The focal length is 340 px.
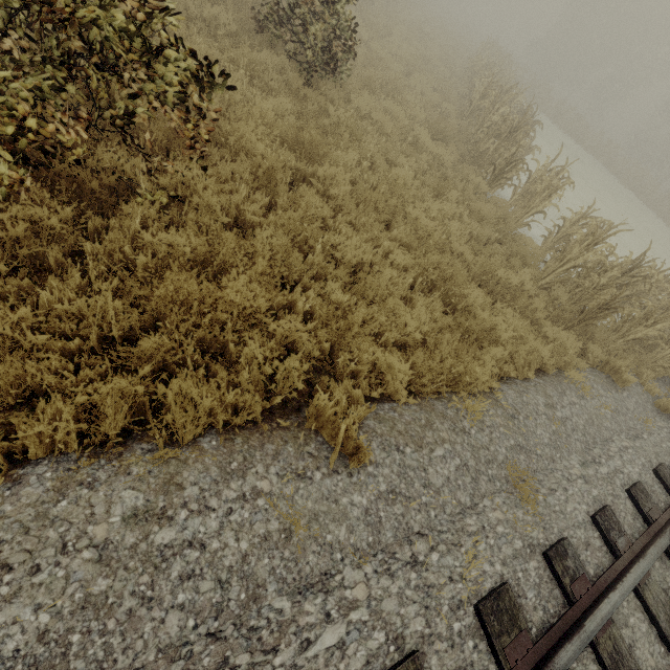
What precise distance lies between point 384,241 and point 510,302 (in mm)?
2665

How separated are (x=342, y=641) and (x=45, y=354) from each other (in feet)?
9.21

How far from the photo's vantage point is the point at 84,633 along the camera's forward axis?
1.70 metres

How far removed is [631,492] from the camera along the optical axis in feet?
13.7

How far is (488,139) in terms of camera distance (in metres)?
10.2

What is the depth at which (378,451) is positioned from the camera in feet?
10.1

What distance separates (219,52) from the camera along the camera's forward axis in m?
6.13

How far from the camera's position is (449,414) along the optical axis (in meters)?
3.81

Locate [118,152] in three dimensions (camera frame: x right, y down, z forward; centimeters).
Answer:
(-227, -192, 352)

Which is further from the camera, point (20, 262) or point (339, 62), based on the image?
point (339, 62)

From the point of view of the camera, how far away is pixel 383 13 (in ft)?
55.4

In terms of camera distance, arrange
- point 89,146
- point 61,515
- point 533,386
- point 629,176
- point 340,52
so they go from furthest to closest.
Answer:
point 629,176, point 340,52, point 533,386, point 89,146, point 61,515

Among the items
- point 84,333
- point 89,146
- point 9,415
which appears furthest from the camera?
point 89,146

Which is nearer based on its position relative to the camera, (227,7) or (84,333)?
(84,333)

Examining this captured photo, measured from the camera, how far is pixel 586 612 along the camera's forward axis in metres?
2.83

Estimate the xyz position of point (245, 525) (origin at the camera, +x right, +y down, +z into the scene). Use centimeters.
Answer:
(-61, 129, 228)

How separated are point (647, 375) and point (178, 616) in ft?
28.4

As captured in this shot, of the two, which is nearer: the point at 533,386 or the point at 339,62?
the point at 533,386

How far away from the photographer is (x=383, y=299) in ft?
16.3

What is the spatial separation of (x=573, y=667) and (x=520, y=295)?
5291mm

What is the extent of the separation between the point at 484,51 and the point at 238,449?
29.9 meters
